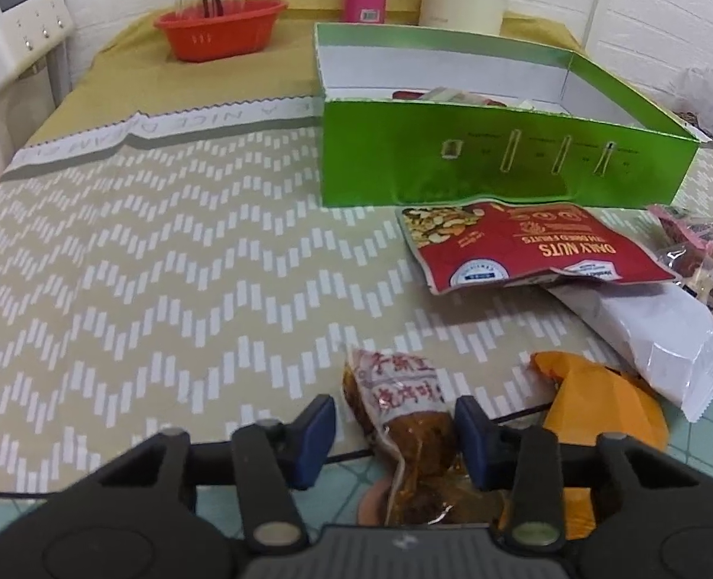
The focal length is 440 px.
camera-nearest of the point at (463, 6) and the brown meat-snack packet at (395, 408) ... brown meat-snack packet at (395, 408)
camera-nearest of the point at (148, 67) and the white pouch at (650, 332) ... white pouch at (650, 332)
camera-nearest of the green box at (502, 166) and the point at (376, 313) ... point at (376, 313)
